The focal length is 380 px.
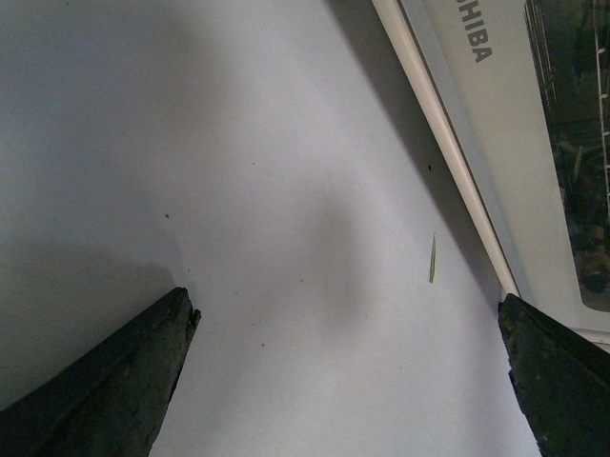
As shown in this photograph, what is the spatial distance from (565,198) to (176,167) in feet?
0.560

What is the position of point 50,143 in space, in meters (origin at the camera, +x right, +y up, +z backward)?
(-0.054, 0.019, -0.081)

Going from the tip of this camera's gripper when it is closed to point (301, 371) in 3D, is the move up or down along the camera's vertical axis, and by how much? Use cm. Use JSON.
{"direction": "down", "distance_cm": 2.9}

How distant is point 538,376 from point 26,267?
112mm

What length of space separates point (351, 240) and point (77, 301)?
0.110 metres

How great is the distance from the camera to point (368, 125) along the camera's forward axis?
0.179 metres

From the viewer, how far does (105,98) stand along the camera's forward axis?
8.9 centimetres

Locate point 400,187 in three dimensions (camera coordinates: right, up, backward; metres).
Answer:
(0.051, 0.025, -0.204)

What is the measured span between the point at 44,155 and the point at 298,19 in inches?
4.11

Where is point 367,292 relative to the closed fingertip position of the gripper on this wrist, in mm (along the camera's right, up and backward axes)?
(20, -6, -74)

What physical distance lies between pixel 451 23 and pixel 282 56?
5.9 cm

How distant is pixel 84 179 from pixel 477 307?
290 millimetres

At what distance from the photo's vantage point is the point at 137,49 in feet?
0.311

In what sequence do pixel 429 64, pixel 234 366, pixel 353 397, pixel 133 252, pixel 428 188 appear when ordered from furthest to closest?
pixel 428 188, pixel 353 397, pixel 429 64, pixel 234 366, pixel 133 252

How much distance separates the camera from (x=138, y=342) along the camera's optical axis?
0.247 feet

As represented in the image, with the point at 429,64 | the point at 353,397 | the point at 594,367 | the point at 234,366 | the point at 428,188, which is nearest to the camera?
the point at 594,367

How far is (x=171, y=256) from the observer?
0.100 metres

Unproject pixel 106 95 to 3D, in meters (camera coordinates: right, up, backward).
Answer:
(-0.047, 0.033, -0.089)

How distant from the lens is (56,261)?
0.081 m

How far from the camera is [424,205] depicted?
0.227 m

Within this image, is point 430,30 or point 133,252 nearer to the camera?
point 133,252

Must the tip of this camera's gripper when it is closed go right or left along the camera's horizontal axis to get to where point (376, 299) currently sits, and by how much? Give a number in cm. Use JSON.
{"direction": "right", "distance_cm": 2.5}

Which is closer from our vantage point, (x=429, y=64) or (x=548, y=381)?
(x=548, y=381)

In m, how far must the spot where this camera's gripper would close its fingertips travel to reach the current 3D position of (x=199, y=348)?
0.040

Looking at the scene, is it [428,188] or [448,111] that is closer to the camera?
[448,111]

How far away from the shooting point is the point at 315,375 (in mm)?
146

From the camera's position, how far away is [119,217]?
9.1 cm
